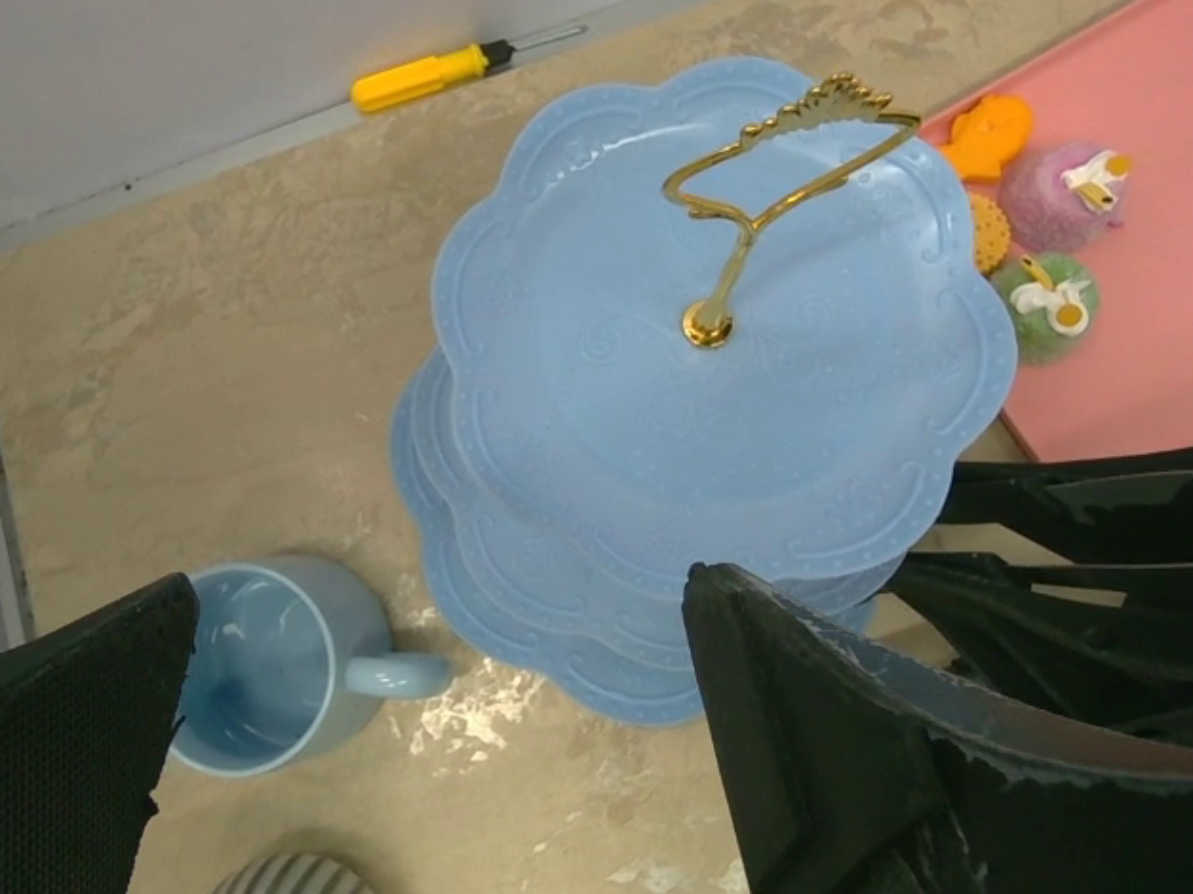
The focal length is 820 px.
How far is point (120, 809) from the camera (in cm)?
11.6
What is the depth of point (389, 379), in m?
0.458
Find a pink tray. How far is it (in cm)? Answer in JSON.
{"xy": [1163, 86], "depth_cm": 43.5}
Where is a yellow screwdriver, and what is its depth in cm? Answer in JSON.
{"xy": [440, 71], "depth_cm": 49.1}
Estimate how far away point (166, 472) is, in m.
0.462
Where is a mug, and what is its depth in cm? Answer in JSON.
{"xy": [295, 670], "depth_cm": 42.0}
